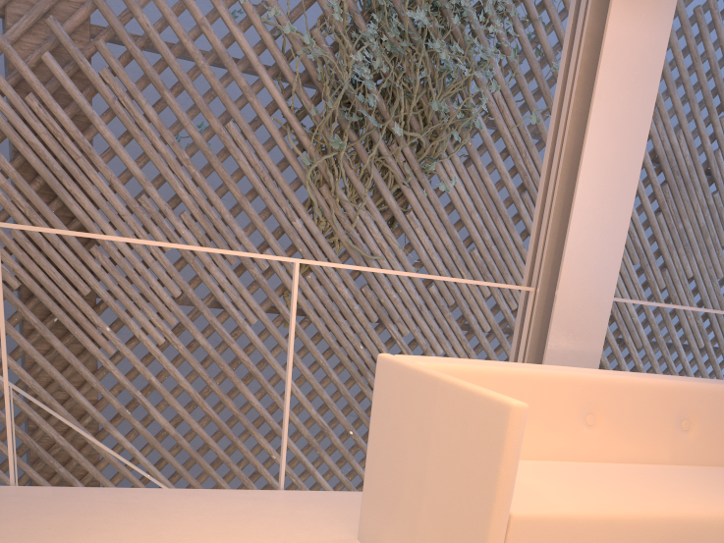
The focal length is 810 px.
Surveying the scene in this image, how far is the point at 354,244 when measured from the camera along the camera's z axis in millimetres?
3407

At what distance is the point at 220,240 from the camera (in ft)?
10.5

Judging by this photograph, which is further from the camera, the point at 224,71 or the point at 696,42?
the point at 224,71

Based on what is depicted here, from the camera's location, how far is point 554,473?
4.22 feet

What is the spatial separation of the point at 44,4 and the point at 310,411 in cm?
153

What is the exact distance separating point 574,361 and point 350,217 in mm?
1622

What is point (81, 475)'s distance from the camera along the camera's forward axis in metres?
3.07

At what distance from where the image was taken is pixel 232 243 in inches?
127

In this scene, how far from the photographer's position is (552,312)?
1.92m

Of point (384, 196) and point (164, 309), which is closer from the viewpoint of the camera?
point (164, 309)

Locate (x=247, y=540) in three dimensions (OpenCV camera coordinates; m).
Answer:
(-0.21, 0.46, 1.43)

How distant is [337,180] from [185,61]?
1567 mm

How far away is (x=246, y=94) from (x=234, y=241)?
46 cm

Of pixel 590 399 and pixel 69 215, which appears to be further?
pixel 69 215

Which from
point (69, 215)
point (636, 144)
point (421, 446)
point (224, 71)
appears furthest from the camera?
point (224, 71)

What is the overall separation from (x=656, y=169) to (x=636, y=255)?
38cm

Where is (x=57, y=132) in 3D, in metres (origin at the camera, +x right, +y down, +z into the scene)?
(-0.96, -0.40, 2.96)

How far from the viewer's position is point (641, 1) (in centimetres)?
194

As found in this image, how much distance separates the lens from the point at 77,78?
10.1 feet

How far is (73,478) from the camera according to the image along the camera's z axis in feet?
9.74

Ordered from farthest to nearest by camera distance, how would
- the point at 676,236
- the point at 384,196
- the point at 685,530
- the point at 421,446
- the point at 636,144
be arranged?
the point at 676,236, the point at 384,196, the point at 636,144, the point at 421,446, the point at 685,530

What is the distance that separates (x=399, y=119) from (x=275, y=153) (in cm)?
141

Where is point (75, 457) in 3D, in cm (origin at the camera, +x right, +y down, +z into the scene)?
(-106, 64, 297)
